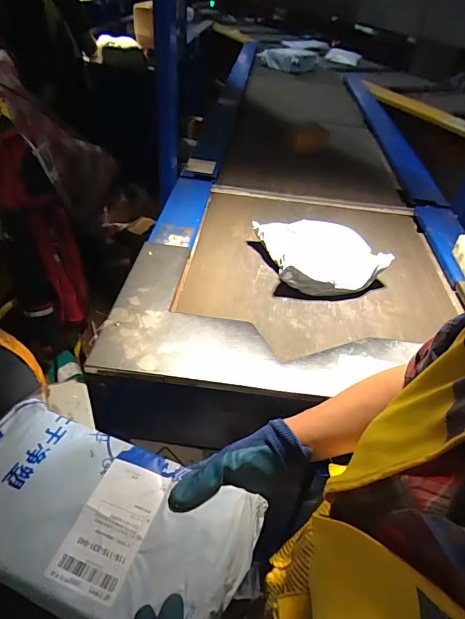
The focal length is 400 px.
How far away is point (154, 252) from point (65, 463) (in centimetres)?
54.1

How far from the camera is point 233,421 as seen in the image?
72.8 centimetres

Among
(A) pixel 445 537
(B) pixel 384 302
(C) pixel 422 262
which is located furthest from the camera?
(C) pixel 422 262

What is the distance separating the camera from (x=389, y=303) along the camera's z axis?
0.906 m

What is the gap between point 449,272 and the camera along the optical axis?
1026mm

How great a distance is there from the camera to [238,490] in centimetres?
46.2

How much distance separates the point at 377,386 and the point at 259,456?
0.540 ft

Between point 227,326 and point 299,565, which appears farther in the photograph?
point 227,326

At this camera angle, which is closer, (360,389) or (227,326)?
(360,389)

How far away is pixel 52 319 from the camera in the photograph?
144.3cm

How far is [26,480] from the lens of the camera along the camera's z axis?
453 mm

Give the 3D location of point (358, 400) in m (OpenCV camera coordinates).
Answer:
(0.151, 0.109, 0.485)

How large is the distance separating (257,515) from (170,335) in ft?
1.189

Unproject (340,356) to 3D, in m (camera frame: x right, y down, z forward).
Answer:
(0.195, 0.084, 0.728)

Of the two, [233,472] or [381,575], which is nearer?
[381,575]

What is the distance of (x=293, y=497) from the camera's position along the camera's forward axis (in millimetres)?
836

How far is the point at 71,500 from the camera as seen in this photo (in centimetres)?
44.4

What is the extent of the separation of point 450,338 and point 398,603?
244 mm

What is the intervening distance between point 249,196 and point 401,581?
1.161 metres

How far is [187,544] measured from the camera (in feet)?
1.366

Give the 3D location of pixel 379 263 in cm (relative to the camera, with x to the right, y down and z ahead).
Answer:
(32.6, -10.1, 89.7)

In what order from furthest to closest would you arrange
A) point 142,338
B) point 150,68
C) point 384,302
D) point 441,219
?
point 150,68, point 441,219, point 384,302, point 142,338

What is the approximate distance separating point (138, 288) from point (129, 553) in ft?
1.663
